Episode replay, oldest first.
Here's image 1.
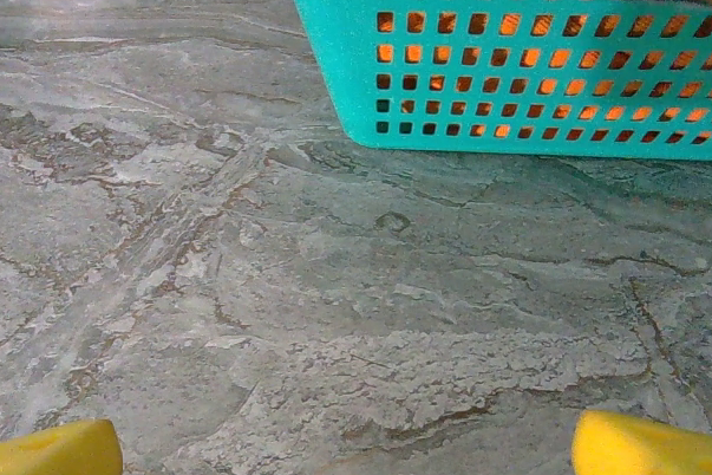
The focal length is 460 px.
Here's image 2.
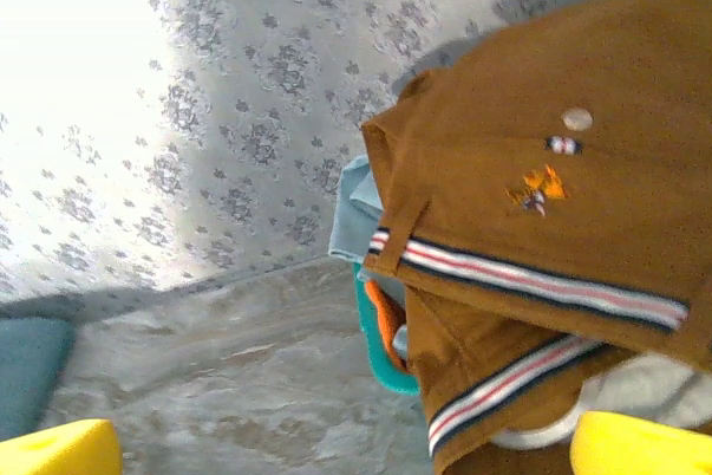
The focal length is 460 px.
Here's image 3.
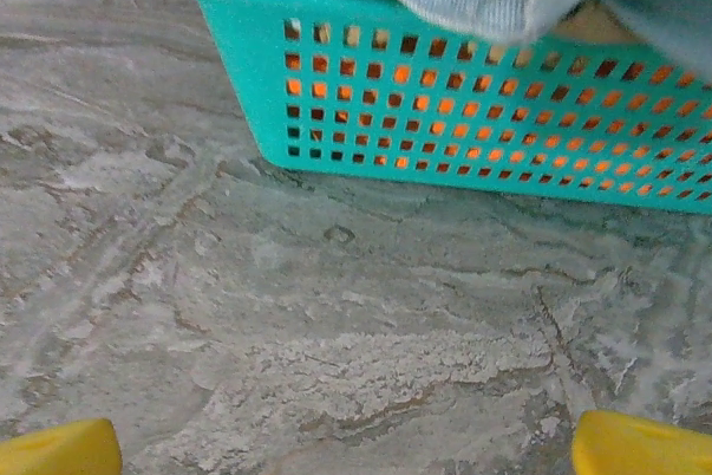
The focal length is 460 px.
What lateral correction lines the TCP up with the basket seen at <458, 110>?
It comes to 1.9 in to the right.

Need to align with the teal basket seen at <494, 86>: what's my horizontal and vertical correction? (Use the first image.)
You'd go 2.3 in to the right and 2.3 in up.

